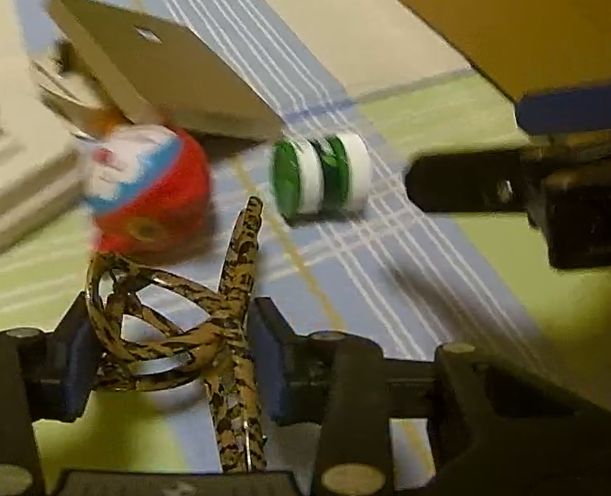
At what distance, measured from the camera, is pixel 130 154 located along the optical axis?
0.190 metres

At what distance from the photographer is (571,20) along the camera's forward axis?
26.8 centimetres

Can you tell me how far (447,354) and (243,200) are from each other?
0.155 m

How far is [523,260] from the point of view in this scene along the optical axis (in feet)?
0.836

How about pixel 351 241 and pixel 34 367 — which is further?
pixel 351 241

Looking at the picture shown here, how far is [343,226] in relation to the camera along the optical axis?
246 mm

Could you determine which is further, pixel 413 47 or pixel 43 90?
pixel 413 47

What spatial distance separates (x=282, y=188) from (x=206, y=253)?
38 mm

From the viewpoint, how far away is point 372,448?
0.244 ft

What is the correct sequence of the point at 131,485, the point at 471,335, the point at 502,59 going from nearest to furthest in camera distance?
the point at 131,485
the point at 471,335
the point at 502,59

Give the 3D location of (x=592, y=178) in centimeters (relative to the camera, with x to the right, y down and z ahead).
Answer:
(6.0, -1.2, 11.5)

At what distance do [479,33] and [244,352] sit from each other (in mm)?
261

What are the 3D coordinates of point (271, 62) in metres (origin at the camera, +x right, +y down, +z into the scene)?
(-0.016, -0.096, 0.302)

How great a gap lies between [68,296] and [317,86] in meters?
0.166

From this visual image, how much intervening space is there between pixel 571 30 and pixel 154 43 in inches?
8.09

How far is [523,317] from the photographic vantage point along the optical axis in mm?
236

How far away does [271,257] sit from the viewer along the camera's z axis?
229mm

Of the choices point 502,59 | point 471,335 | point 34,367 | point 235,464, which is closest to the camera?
point 34,367

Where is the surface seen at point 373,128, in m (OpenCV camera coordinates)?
(0.034, -0.057, 0.288)

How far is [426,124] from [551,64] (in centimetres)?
7.8

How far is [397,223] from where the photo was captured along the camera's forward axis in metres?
0.253

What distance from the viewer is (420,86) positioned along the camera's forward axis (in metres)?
0.316
